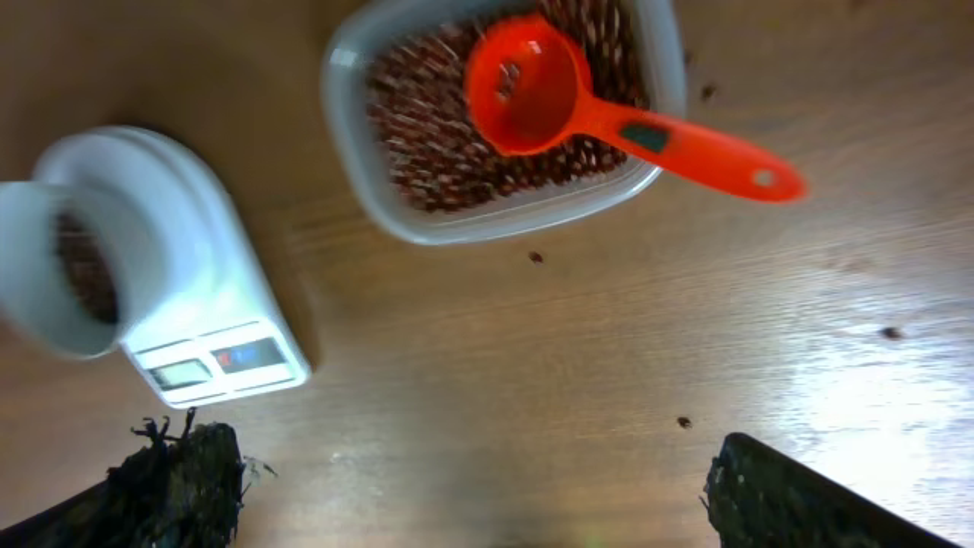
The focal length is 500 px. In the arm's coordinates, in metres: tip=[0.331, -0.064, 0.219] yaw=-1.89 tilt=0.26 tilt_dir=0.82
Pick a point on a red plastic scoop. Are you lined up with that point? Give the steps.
Red plastic scoop: pixel (533, 101)
Where the gripper would land: (570, 216)
Gap right in the image ≈ -0.018 m
Gap up in the image ≈ 0.067 m
Image right, in the arm's axes = (cos(yaw), sin(yaw)) = (cos(-1.89), sin(-1.89)) = (-0.314, -0.949)
Image up, in the arm's axes = (-sin(yaw), cos(yaw)) = (0.949, -0.314)
Move = gap right × image right + gap up × image up = -0.018 × (-0.314, -0.949) + 0.067 × (0.949, -0.314) = (0.069, -0.004) m
Target = tip + move = (0.331, -0.064) + (0.069, -0.004) = (0.400, -0.068) m
Distance to move = √(0.069² + (-0.004)²) = 0.069 m
Lined up (within 0.02 m)? 0.069 ≥ 0.02, so no
